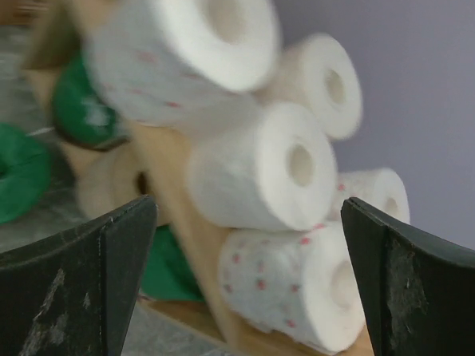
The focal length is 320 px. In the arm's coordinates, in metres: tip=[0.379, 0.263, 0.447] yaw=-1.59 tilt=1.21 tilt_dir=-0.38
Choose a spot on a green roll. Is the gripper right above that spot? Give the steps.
Green roll: at (25, 161)
Where the gripper would land: (53, 212)
Gap right in the picture ≈ -0.055 m
Gap up in the picture ≈ 0.053 m
Picture right, in the arm's axes = (cos(yaw), sin(yaw)) = (cos(-1.59), sin(-1.59)) = (-0.019, -1.000)
Picture up, in the arm's axes = (-sin(yaw), cos(yaw)) = (1.000, -0.019)
Move = gap right * picture right + gap up * picture up = -0.055 * (-0.019, -1.000) + 0.053 * (1.000, -0.019) = (0.054, 0.054) m
Goal = tip + move = (0.379, 0.263) + (0.054, 0.054) = (0.433, 0.317) m
Length of the move = sqrt(0.054^2 + 0.054^2) = 0.076 m
Lined up (within 0.02 m)? 0.076 >= 0.02, so no
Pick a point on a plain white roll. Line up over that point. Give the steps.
Plain white roll: at (263, 175)
Where the gripper would land: (53, 212)
Gap right in the picture ≈ 0.065 m
Gap up in the picture ≈ 0.024 m
Picture right, in the arm's axes = (cos(yaw), sin(yaw)) = (cos(-1.59), sin(-1.59)) = (-0.019, -1.000)
Picture up, in the arm's axes = (-sin(yaw), cos(yaw)) = (1.000, -0.019)
Move = gap right * picture right + gap up * picture up = 0.065 * (-0.019, -1.000) + 0.024 * (1.000, -0.019) = (0.023, -0.065) m
Goal = tip + move = (0.379, 0.263) + (0.023, -0.065) = (0.402, 0.198) m
Length of the move = sqrt(0.023^2 + (-0.065)^2) = 0.069 m
Lined up to begin with (within 0.02 m)? 0.069 >= 0.02, so no
